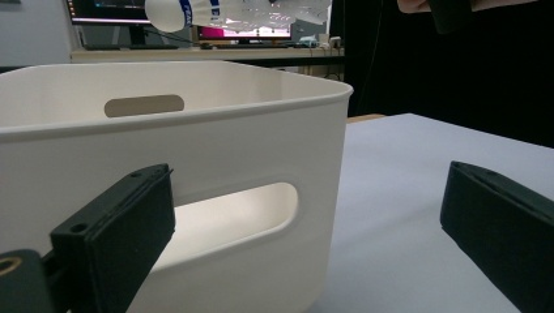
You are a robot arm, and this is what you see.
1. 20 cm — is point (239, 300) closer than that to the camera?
Yep.
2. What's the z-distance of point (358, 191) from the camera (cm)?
I'd say 34.8 cm.
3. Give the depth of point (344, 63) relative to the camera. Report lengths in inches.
62.6 in or so.
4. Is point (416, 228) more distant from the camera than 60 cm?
Nope.
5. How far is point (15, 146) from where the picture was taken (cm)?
It's about 7.8 cm away.
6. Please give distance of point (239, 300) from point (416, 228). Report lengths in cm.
Somewhere around 20.4 cm.
